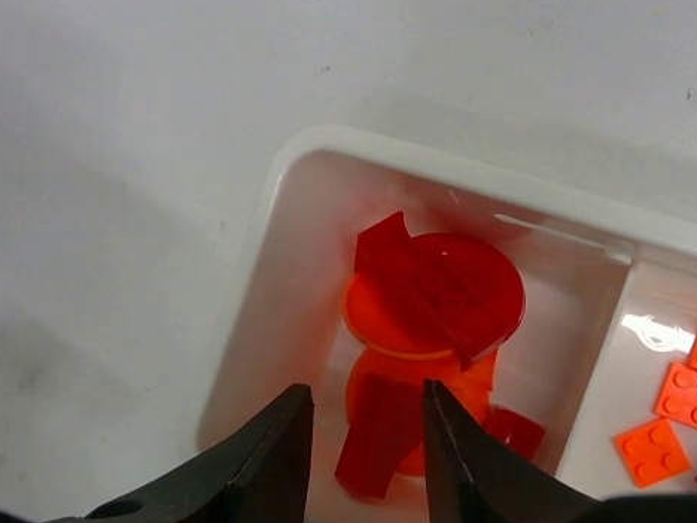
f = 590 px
I want to know how far the small orange lego located at x=654, y=456 is from the camera. Measure in centimetres. Leave out the unit.
17.0

What width must the gripper clear to close on the small orange lego located at x=654, y=456 (centimetres)? Leave out the unit.
1.6

Estimate the distance that separates the small orange lego located at x=654, y=456 and the red lego located at x=522, y=434. Measure in centimetres. Leave out the unit.
3.9

